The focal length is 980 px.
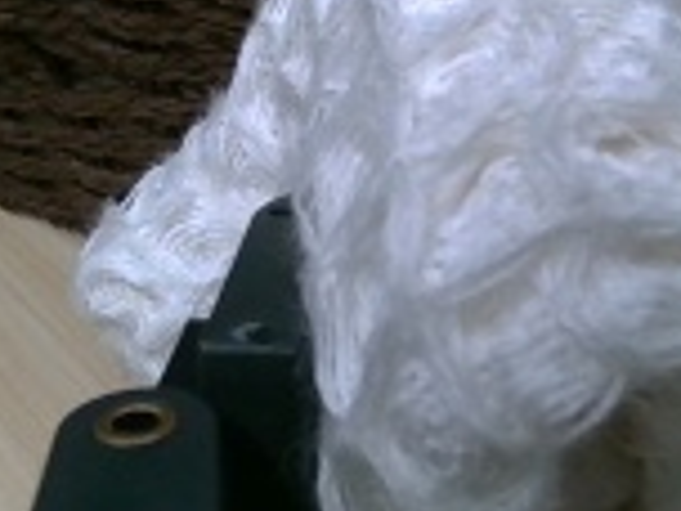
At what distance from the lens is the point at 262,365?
0.243 ft

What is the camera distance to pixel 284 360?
0.242ft

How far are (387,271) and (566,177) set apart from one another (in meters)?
0.014

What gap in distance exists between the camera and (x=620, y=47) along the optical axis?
6.9 cm

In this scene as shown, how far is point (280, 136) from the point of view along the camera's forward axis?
0.097 metres

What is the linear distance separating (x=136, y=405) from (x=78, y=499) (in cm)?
1.1

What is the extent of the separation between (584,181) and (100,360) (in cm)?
18.7

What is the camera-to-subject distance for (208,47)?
176 mm

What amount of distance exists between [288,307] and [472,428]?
0.068 feet

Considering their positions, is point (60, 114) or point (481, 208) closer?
point (481, 208)

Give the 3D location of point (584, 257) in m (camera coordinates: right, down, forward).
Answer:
(0.016, 0.000, 0.062)

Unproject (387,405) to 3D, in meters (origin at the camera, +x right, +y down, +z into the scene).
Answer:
(0.003, 0.010, 0.068)

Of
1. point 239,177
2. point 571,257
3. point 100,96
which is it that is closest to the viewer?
point 571,257

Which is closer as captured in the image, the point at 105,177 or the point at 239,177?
the point at 239,177

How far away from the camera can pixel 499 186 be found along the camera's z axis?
0.214 feet

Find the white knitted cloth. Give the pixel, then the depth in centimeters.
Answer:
(553, 284), 6.3 centimeters

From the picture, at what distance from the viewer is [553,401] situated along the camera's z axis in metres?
0.062

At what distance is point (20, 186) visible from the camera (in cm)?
25.2
